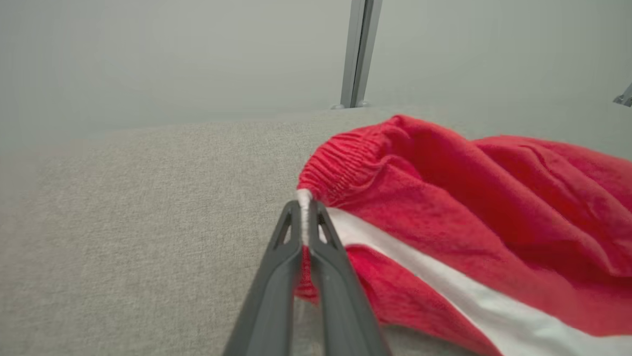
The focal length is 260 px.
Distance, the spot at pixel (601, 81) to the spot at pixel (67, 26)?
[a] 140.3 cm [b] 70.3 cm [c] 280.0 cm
a
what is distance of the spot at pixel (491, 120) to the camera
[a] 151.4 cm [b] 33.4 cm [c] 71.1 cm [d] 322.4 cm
b
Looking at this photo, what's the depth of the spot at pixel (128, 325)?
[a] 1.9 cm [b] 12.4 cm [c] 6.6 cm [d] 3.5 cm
b
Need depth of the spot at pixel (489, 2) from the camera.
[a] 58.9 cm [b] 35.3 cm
a
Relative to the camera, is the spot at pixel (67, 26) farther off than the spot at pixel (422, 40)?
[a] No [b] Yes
a
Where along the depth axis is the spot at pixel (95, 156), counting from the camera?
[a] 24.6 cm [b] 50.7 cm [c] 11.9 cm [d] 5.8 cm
a
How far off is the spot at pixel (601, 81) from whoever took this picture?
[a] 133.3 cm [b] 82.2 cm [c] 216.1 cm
b
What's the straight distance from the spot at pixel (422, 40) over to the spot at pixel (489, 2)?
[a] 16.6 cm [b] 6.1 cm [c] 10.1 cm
a
